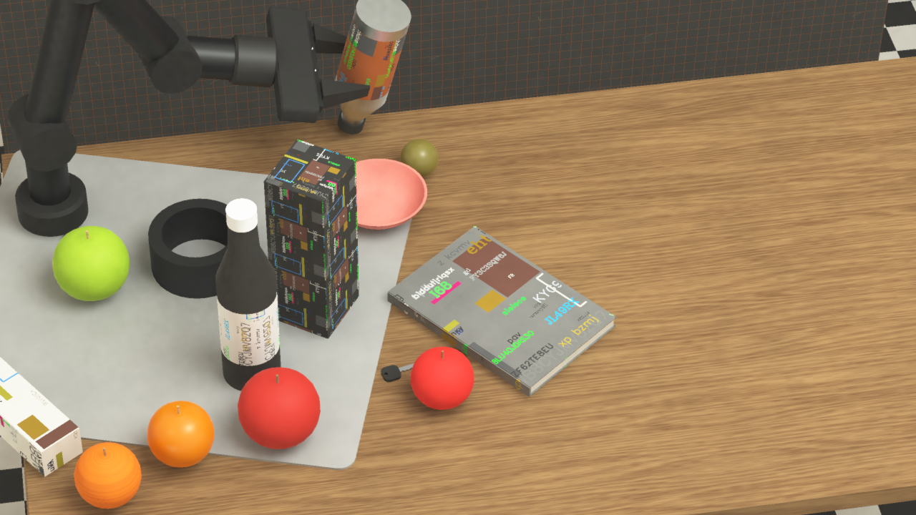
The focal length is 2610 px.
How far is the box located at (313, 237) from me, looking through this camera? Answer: 2.62 m
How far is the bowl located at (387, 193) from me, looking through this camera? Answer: 2.88 m
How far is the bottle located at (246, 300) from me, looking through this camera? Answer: 2.57 m
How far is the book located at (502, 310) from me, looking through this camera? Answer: 2.74 m
